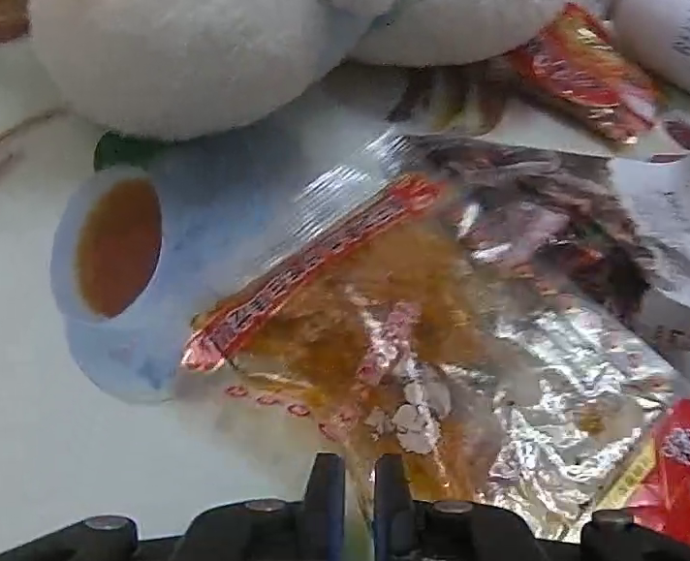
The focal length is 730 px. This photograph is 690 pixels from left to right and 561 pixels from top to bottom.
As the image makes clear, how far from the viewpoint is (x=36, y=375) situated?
187 millimetres

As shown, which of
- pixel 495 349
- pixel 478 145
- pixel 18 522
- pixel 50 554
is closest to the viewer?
pixel 50 554

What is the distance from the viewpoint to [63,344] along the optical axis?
0.637 ft

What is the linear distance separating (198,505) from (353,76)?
0.610 ft

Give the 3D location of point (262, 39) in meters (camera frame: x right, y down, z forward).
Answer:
(-0.023, -0.067, 0.194)

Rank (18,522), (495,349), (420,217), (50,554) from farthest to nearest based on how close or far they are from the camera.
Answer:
(420,217) → (495,349) → (18,522) → (50,554)

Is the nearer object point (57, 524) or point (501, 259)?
point (57, 524)

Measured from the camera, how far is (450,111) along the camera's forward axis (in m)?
0.290

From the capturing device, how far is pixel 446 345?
193 millimetres

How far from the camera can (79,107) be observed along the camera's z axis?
8.55 inches

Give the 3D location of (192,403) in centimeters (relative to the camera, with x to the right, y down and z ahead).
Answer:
(-4.2, 3.3, 19.3)

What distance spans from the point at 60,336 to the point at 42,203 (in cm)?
5.2

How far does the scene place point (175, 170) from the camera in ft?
0.792

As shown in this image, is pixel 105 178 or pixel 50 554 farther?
pixel 105 178

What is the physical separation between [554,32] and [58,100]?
217mm

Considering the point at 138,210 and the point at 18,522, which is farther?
the point at 138,210

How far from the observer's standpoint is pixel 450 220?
0.723ft

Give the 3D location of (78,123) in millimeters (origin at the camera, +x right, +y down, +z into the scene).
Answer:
(-96, -57, 244)

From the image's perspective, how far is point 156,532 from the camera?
0.554ft

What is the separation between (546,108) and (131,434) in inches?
8.67

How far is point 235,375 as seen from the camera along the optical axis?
19.7 centimetres

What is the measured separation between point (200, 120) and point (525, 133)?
14.1 cm

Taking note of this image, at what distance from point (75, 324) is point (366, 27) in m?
0.133
